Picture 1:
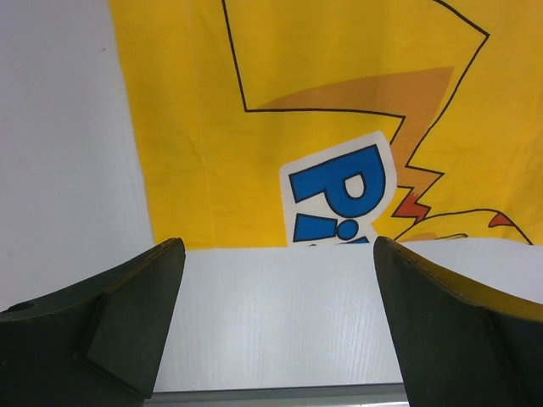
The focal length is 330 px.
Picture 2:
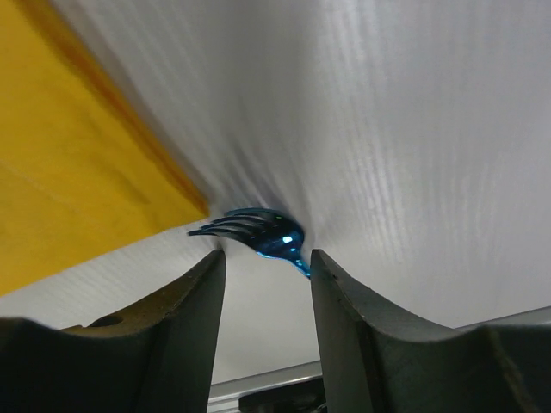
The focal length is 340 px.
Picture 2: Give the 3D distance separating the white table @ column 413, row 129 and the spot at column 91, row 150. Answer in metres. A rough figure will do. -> 0.10
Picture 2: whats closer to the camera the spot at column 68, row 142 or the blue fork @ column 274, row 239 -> spot at column 68, row 142
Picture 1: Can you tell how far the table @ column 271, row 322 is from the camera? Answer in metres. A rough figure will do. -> 0.29
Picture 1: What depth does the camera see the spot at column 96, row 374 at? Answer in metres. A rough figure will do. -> 0.08
